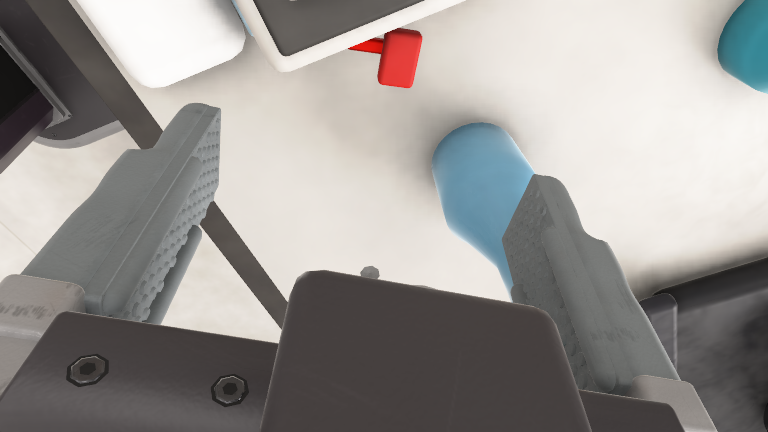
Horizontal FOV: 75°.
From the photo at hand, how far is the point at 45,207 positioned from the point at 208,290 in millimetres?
515

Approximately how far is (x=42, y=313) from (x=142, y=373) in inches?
1.01

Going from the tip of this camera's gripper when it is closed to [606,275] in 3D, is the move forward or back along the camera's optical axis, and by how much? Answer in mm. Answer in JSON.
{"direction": "back", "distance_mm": 37}

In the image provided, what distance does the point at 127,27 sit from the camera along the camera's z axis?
0.951ft

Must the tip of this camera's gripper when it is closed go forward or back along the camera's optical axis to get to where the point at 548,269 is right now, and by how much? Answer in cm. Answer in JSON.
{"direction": "back", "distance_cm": 2.4}

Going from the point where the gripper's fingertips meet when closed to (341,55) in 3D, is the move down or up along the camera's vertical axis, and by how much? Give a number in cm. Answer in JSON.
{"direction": "up", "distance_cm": 9.9}

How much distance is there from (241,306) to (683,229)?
1.464 m

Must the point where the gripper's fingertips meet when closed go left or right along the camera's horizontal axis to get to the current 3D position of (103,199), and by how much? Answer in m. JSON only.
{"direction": "left", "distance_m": 0.054}

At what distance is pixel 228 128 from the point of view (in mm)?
371

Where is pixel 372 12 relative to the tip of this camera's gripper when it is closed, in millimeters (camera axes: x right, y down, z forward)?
(-2, -85, 79)

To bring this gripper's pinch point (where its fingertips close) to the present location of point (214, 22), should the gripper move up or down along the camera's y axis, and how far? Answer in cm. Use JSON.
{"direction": "up", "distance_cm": 10.2}

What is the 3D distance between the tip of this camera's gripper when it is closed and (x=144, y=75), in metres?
0.222

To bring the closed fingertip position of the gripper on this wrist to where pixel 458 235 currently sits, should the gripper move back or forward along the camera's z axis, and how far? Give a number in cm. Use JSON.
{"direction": "forward", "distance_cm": 19.9}

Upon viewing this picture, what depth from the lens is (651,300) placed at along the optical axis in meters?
0.482

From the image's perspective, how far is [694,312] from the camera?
496mm

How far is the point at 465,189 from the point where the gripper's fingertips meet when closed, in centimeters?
18.8

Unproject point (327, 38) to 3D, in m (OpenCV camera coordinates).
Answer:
(-0.027, -0.086, 0.243)

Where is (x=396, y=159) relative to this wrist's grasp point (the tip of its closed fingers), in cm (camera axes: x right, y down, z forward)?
(1.3, -3.4, 24.2)

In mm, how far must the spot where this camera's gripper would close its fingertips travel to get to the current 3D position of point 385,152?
241

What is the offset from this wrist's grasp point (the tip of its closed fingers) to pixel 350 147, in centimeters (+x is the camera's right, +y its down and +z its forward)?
(-2.3, -4.2, 23.2)
